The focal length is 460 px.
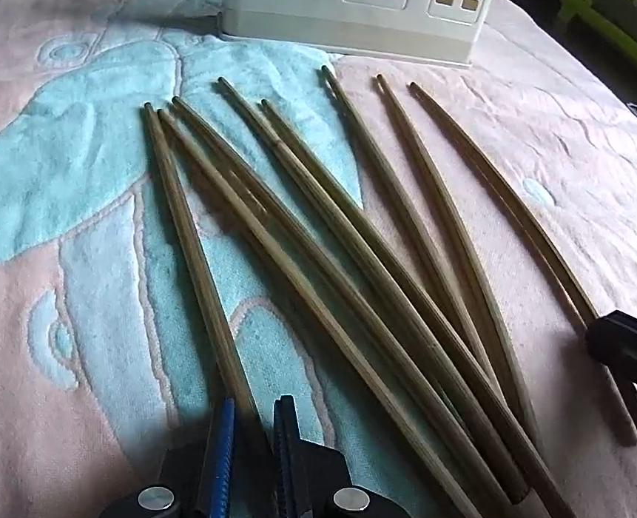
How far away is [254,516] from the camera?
0.358 feet

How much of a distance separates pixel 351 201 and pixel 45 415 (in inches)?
5.44

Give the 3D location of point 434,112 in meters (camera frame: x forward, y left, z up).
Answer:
(0.260, -0.071, 0.088)

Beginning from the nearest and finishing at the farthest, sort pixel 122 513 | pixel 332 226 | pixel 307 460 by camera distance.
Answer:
pixel 122 513, pixel 307 460, pixel 332 226

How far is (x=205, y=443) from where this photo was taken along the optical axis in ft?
0.32

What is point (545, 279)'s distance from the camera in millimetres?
191

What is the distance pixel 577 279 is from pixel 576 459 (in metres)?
0.09

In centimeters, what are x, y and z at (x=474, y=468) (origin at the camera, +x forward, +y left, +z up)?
(12.8, -5.1, -6.4)

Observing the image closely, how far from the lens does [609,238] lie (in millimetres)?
224

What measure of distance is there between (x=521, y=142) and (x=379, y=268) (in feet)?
0.54

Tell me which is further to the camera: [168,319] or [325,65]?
[325,65]

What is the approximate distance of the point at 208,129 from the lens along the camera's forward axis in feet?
0.67

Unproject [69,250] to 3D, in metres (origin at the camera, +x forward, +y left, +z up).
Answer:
(0.150, 0.091, 0.004)

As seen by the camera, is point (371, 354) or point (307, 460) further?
point (371, 354)

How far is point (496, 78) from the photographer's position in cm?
31.9

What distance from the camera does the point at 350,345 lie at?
0.14 metres

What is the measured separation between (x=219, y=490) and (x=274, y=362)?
0.06 m

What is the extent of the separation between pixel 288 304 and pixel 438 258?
65 mm

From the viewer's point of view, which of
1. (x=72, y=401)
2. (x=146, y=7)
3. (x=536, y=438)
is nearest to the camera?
(x=72, y=401)

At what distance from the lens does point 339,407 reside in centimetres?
13.6

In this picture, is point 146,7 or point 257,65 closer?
point 257,65

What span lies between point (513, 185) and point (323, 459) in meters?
0.19

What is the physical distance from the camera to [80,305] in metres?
0.14
